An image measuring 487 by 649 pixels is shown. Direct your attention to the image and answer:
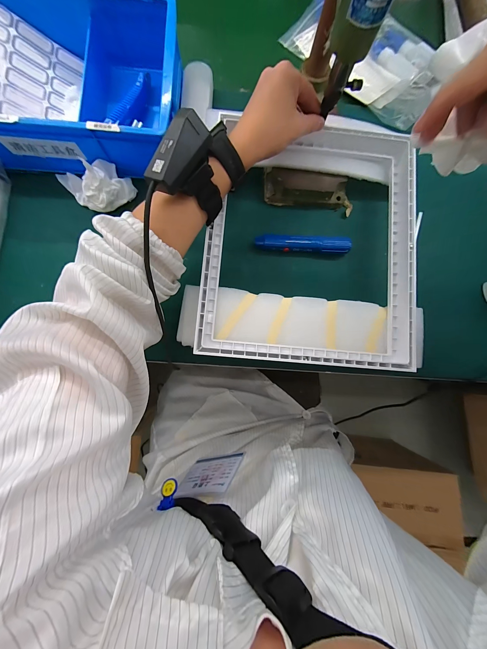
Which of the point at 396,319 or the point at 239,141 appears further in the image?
the point at 396,319

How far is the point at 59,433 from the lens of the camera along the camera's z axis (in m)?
0.164

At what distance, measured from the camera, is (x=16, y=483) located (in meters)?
0.136

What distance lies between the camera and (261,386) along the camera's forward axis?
0.541 meters

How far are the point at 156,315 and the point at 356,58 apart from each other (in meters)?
0.332

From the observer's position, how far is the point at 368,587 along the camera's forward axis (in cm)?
17.2

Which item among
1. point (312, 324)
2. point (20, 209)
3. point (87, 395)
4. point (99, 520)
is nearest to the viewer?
point (99, 520)

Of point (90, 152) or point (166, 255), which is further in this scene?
point (90, 152)

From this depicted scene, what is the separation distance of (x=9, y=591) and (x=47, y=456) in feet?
0.197

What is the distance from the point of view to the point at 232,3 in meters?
0.496

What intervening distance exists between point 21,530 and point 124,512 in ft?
0.264

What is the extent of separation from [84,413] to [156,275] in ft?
0.463

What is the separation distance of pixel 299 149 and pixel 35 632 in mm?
491

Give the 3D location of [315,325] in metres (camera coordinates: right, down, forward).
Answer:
(0.097, 0.001, 0.320)

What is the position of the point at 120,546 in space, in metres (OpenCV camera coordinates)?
(-0.087, 0.157, 0.169)

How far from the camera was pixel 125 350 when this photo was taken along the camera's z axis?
0.723ft

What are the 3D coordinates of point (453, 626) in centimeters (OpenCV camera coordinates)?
(14.3, 20.5, 16.3)

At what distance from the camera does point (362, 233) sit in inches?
14.64

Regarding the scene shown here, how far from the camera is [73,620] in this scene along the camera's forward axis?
12.3 cm

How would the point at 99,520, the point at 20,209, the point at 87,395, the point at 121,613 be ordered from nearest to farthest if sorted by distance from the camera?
the point at 121,613
the point at 99,520
the point at 87,395
the point at 20,209

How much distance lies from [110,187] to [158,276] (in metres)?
0.187

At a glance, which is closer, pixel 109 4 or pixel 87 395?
pixel 87 395

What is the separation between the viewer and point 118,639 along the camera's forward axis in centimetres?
11.7
